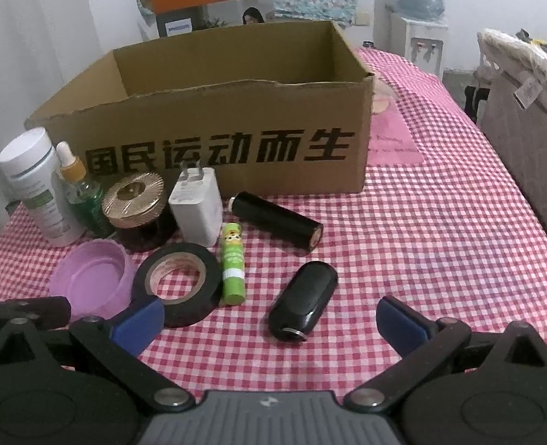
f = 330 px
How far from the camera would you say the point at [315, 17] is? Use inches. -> The camera is 62.0 inches from the point at [315, 17].
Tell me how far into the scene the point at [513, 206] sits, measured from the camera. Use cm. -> Depth: 26.4 centimetres.
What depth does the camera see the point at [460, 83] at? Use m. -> The point at [460, 83] sits about 1.550 metres away.
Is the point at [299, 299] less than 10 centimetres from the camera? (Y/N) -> N
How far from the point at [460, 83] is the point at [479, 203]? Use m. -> It comes to 1.724 metres.
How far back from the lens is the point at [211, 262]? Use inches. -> About 9.1 inches from the camera.
